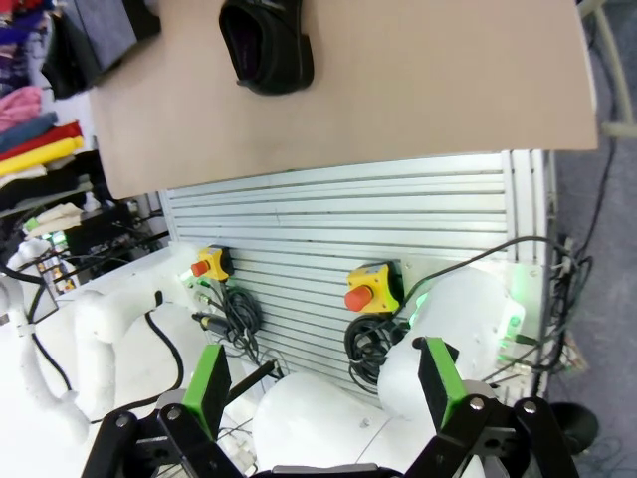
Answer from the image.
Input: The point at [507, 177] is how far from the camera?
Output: about 0.466 m
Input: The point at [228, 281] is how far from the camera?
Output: about 1.010 m
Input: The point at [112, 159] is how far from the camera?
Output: about 0.923 m
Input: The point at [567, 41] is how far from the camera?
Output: about 0.249 m
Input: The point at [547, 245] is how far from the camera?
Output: about 0.465 m
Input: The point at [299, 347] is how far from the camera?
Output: about 0.922 m
